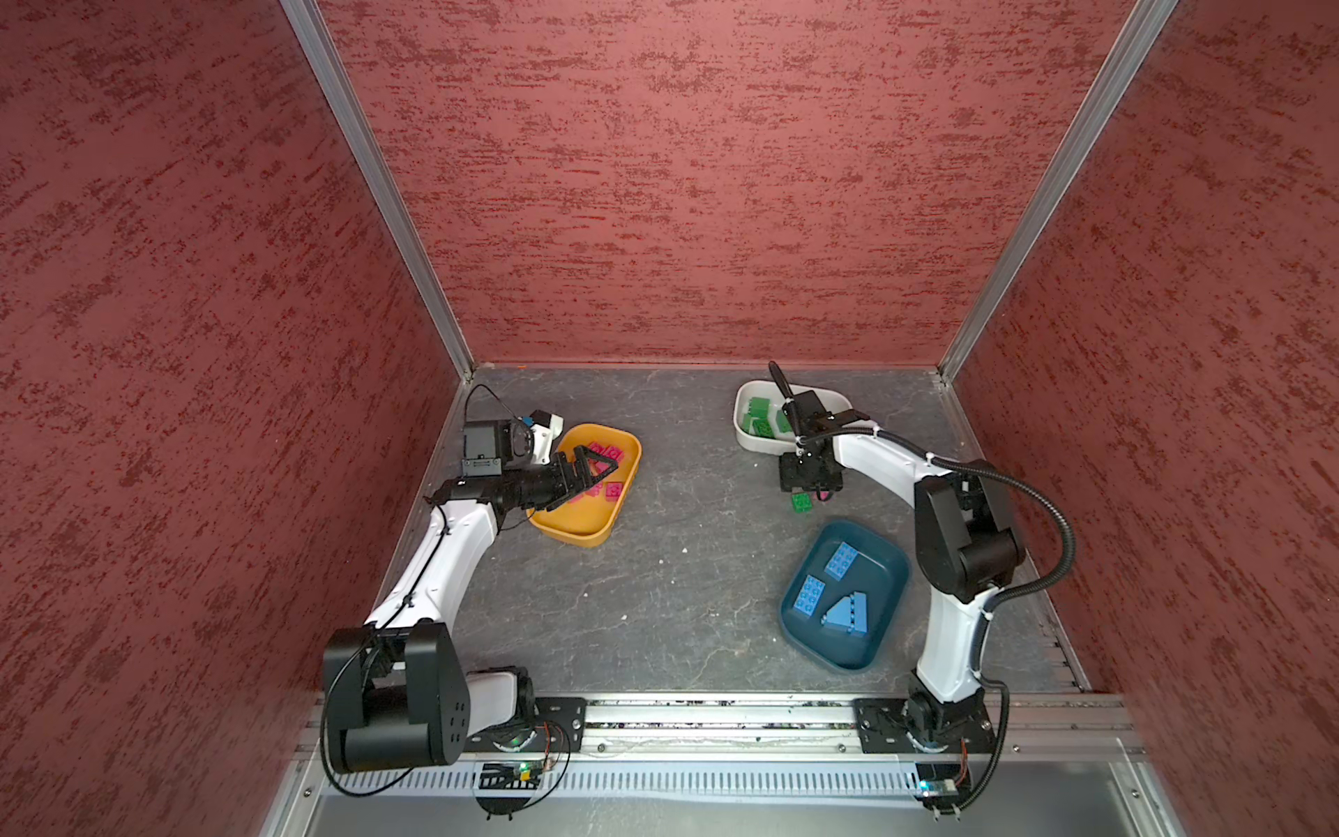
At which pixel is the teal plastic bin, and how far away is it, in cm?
(881, 568), 91.5 cm
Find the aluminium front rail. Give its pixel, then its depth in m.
(1072, 725), 0.768 m
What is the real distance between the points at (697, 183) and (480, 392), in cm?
68.7
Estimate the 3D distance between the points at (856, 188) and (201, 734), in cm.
122.8
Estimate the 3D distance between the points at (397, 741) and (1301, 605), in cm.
92.4
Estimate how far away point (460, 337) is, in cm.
121.1
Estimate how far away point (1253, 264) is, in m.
0.609
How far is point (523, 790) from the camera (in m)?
0.730
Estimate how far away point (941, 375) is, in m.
1.278
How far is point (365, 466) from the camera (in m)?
0.885
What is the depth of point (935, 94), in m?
0.818
